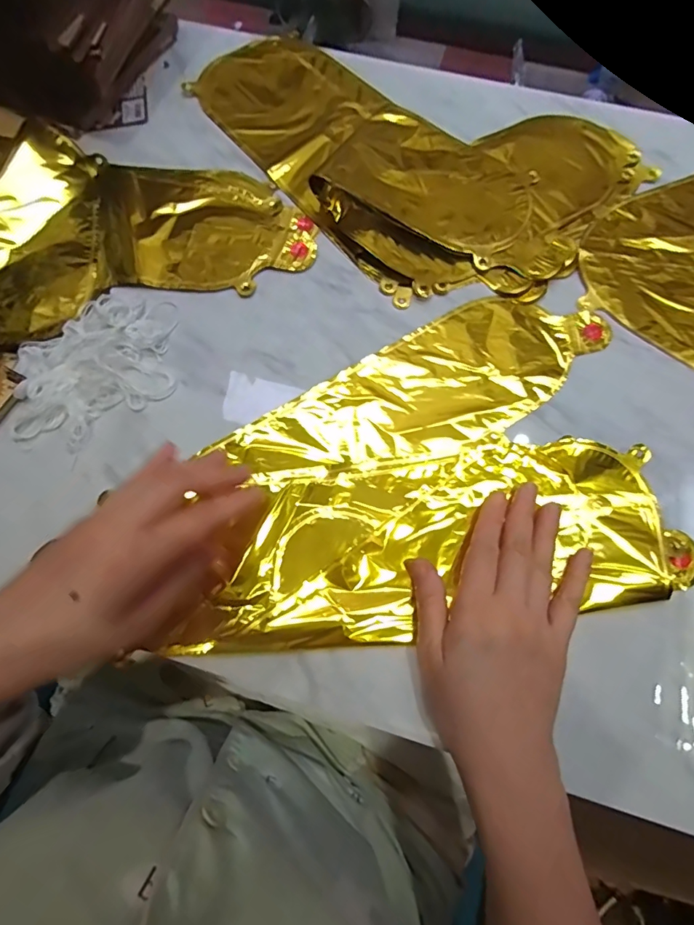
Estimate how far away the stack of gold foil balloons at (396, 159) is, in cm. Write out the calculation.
Opposite edges: (199, 74), (634, 193)
Real size ≈ 42.5 cm
Size in pixels = √((634 - 199)² + (193 - 74)²) = 451 px
Focal length ≈ 470 px
Distance from the camera = focal length · real size / size in pixels = 470 · 42.5 / 451 = 44.3 cm
